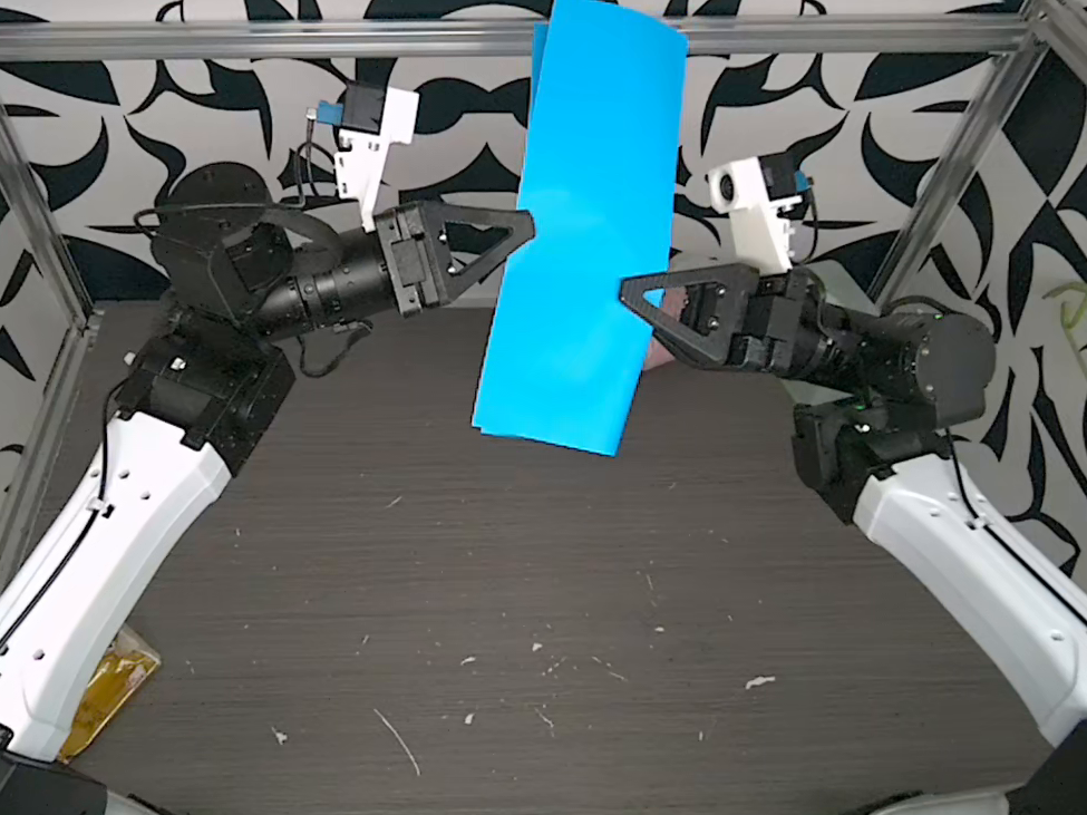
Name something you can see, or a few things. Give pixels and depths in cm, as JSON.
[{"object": "yellow plastic packet", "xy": [122, 670], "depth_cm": 87.8}]
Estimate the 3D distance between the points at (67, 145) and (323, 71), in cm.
34.0
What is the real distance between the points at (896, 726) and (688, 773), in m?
0.225
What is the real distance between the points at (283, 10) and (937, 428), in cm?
77.0
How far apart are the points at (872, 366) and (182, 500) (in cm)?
42.6
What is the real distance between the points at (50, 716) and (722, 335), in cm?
43.8
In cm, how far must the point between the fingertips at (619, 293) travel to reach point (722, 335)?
7.1
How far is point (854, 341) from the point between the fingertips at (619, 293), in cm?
16.0
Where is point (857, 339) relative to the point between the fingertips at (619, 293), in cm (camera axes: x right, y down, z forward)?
15.9, 2.9, 1.0
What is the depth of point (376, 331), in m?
0.571
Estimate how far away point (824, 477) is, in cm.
57.9
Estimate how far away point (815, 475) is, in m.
0.584
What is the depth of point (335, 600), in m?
0.944
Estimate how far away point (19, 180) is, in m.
1.067
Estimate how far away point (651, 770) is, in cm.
83.1
